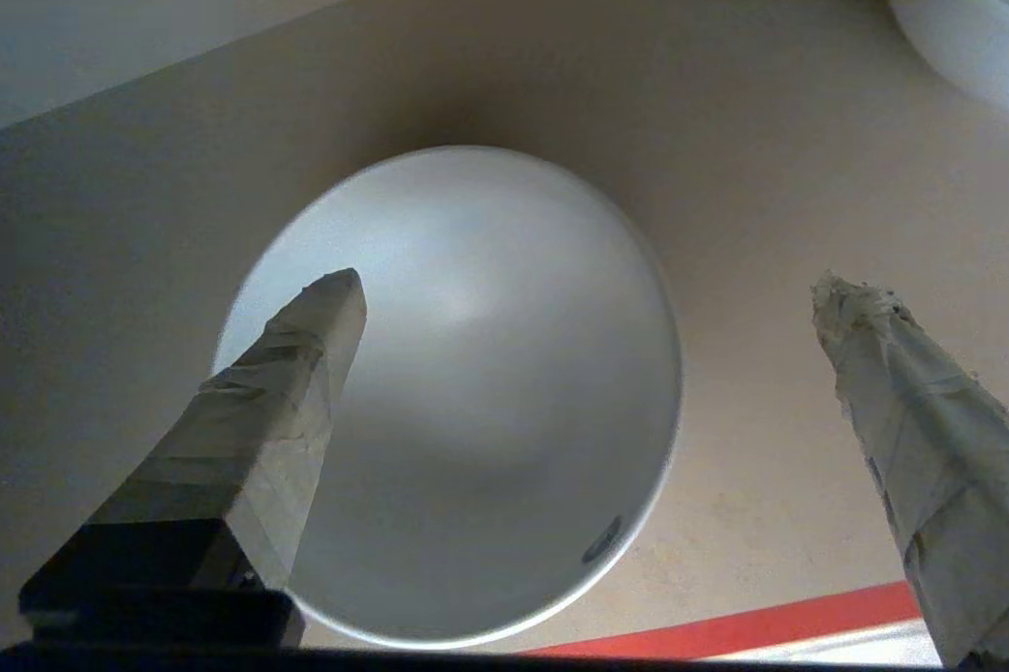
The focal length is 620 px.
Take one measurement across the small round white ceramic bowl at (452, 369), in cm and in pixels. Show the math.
True span ≈ 12.5 cm
Endpoints: (382, 161), (539, 622)
Apparent span = √((539 - 382)² + (622 - 161)²) = 487 px
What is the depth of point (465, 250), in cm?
19.3
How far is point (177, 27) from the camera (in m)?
0.275
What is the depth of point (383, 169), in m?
0.174
